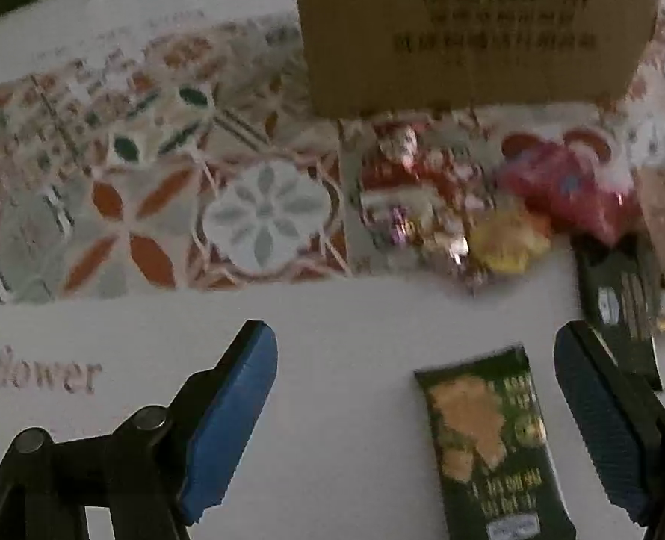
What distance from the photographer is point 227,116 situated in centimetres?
30.8

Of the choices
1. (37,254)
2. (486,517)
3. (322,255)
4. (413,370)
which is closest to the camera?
(486,517)

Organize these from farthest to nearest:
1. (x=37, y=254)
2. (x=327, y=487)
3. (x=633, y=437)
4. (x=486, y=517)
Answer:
(x=37, y=254) → (x=327, y=487) → (x=486, y=517) → (x=633, y=437)

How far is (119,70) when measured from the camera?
0.372m

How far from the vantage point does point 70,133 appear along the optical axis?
33.0 cm

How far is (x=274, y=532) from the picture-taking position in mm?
169

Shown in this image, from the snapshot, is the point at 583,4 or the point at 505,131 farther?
the point at 505,131

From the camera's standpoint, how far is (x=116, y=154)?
1.000 feet

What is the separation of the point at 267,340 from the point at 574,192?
0.177 m

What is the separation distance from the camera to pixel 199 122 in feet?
1.014

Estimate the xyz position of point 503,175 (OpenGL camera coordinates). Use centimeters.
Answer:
(9.5, 5.2, -23.8)

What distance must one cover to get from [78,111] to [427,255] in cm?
32.8

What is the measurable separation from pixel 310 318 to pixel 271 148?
0.122 m

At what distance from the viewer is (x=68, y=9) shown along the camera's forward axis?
0.511 metres

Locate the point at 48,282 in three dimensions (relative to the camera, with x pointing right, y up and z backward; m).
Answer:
(-0.180, -0.014, -0.251)

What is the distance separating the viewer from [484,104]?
0.280 meters

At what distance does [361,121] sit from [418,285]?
0.415 ft

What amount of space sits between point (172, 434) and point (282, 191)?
19.9 centimetres

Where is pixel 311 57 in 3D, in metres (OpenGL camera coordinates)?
(-0.015, 0.122, -0.248)

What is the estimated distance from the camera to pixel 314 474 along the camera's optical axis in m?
0.180

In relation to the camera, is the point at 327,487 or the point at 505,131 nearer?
the point at 327,487

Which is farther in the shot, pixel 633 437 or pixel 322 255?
pixel 322 255

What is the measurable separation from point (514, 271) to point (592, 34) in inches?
6.52
